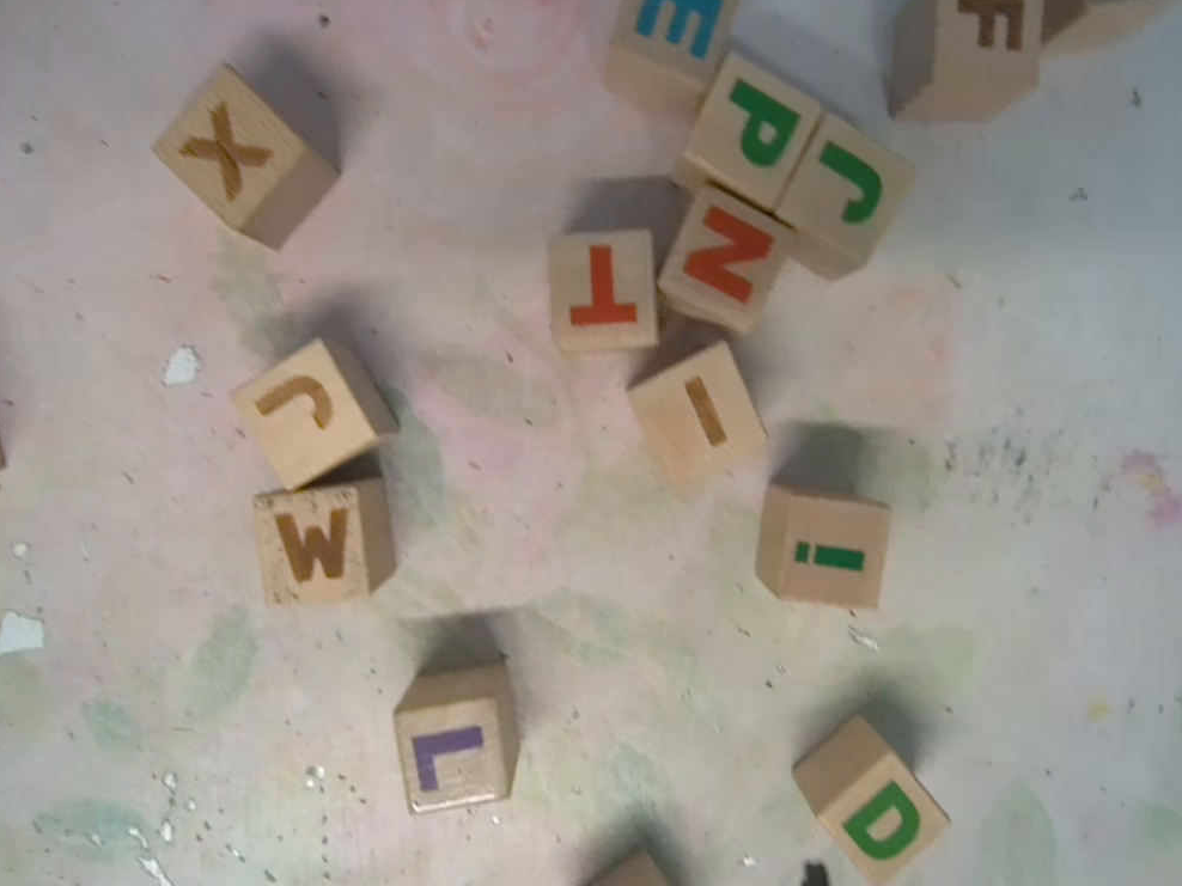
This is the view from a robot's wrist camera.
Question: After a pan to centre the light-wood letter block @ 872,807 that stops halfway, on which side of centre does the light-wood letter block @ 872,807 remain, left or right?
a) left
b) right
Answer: b) right

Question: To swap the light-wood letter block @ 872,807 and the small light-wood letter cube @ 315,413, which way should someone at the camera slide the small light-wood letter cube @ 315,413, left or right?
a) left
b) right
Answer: b) right

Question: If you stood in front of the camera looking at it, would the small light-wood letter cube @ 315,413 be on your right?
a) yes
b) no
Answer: a) yes

